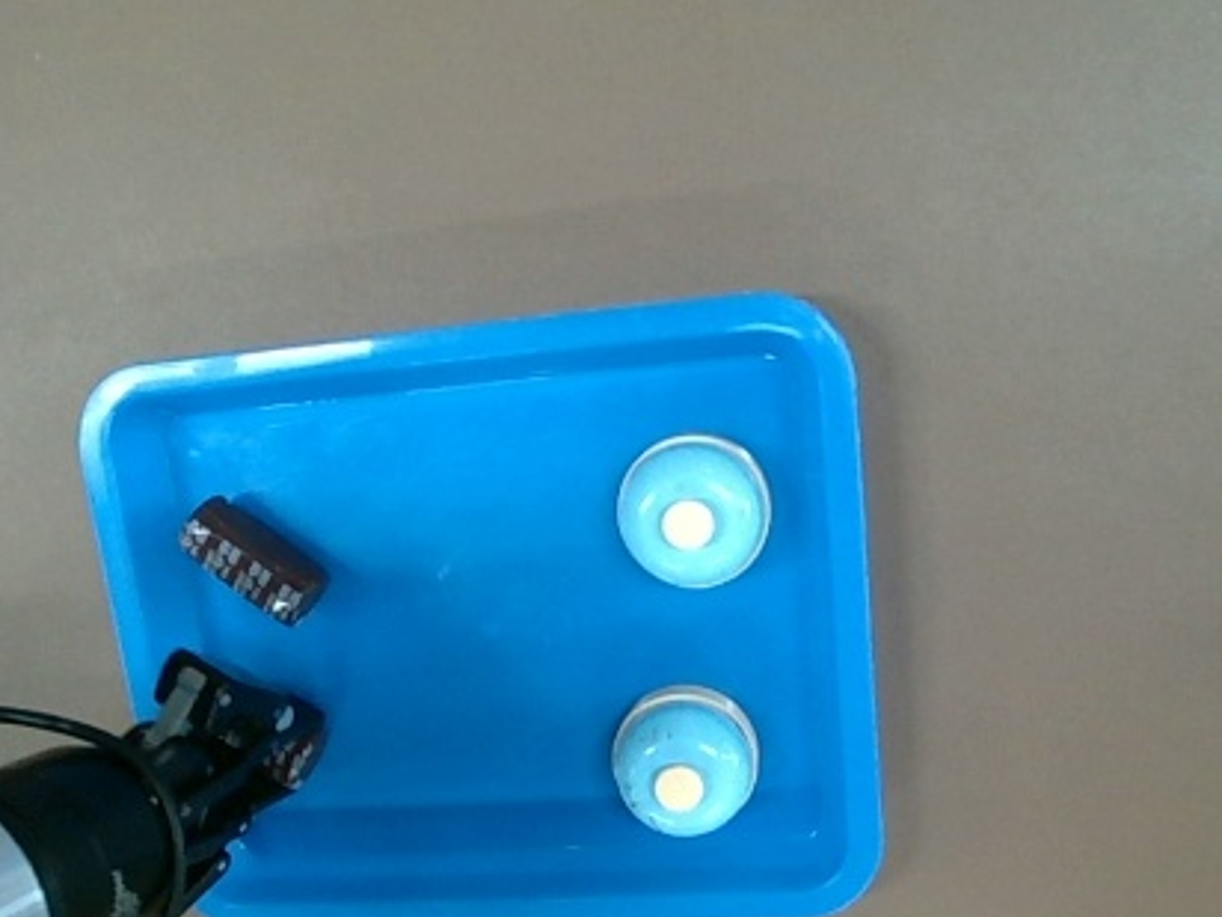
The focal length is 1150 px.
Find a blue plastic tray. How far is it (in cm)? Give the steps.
Position in the image: (476, 651)
Edges: (128, 673), (868, 596)
Size in pixels = sqrt((868 - 128)^2 + (673 - 596)^2) = 744 px
Real size ≈ 32.6 cm
Distance from the camera = focal length * real size / size in pixels = 1150 * 32.6 / 744 = 50.4 cm
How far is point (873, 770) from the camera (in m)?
0.474
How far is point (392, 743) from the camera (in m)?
0.538
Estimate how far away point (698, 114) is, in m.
0.454
